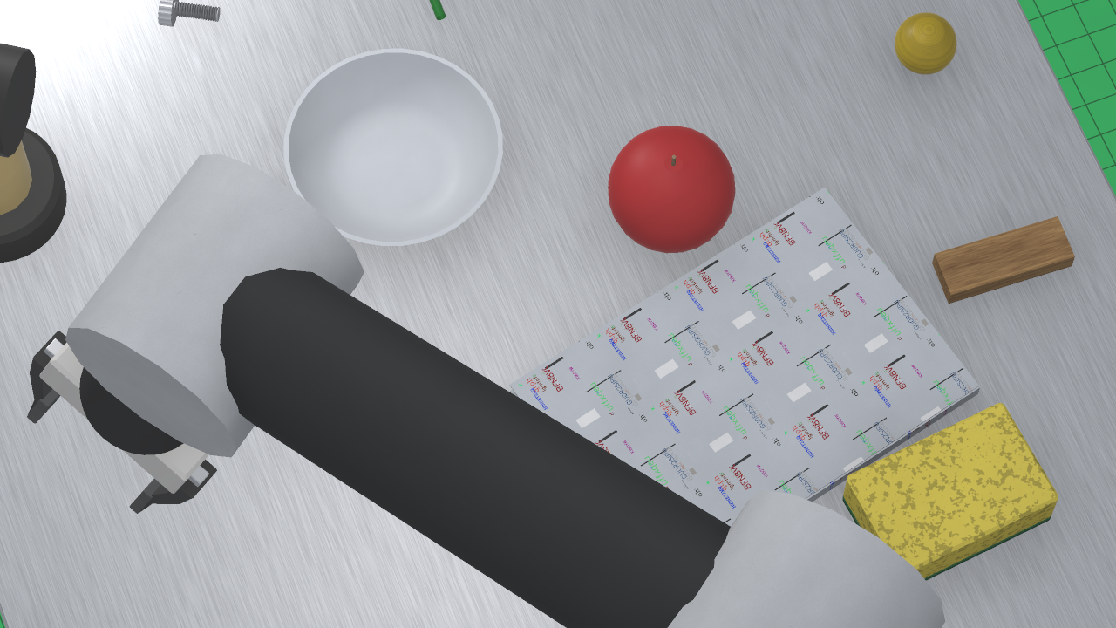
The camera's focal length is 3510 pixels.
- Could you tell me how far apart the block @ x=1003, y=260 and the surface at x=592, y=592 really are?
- 0.66 m.
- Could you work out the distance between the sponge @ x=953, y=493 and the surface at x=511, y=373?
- 0.28 m.
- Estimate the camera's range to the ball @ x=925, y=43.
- 2.23 m.
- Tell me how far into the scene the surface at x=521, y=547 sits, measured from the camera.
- 1.64 m.
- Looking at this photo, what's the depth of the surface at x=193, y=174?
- 1.80 m.
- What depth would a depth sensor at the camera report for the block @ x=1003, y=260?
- 2.20 m.
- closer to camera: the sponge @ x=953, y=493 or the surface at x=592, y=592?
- The surface at x=592, y=592.
